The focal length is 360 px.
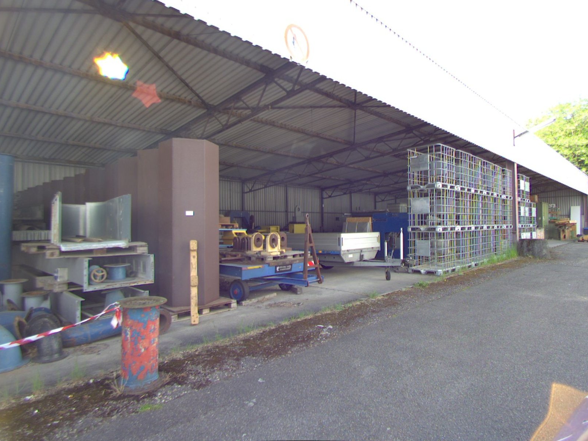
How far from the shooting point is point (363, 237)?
31.8 ft

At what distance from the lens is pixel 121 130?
43.0ft

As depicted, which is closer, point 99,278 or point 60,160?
point 99,278

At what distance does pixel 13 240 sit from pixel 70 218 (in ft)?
5.22

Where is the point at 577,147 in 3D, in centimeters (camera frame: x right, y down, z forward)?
(3419, -844, 4293)

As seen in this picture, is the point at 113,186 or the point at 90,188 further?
the point at 90,188

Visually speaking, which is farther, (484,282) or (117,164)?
(484,282)

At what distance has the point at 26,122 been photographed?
11769 mm

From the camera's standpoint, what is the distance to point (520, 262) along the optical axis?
12.6 m

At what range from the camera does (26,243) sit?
6.24 meters

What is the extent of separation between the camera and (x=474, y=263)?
11198 mm

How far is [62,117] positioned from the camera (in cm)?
1157

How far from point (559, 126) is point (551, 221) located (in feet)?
71.4

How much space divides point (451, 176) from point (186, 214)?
24.7ft

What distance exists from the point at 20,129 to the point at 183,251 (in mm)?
10519

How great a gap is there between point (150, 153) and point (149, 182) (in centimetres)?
50

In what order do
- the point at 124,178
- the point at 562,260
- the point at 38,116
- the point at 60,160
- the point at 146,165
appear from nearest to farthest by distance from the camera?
the point at 146,165
the point at 124,178
the point at 38,116
the point at 562,260
the point at 60,160

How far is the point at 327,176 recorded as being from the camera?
24042mm

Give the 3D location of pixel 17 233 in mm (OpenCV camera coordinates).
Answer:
(-5241, 235, 7098)

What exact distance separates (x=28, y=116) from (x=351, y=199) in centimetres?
2338

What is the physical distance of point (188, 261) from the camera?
18.6ft

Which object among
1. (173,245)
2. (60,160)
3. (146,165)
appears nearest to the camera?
(173,245)

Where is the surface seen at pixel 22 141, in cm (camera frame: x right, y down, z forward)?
(-974, -275, 1338)
